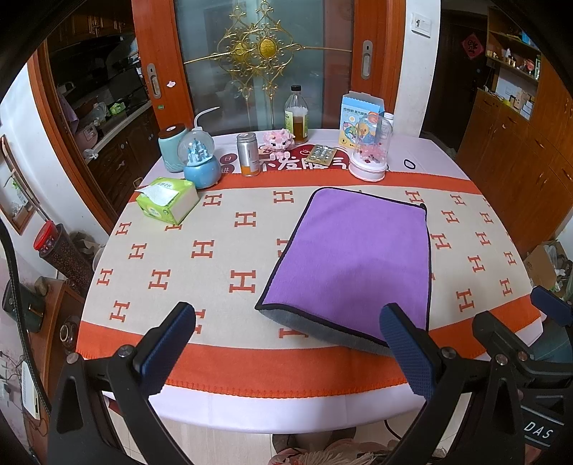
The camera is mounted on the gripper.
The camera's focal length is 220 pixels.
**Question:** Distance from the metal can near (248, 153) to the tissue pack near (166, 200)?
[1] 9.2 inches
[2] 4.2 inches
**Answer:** [1] 9.2 inches

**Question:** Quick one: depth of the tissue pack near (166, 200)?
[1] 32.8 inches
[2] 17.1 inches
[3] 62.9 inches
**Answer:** [2] 17.1 inches

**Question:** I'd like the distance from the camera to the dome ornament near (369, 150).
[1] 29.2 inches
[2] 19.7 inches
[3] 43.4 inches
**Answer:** [2] 19.7 inches

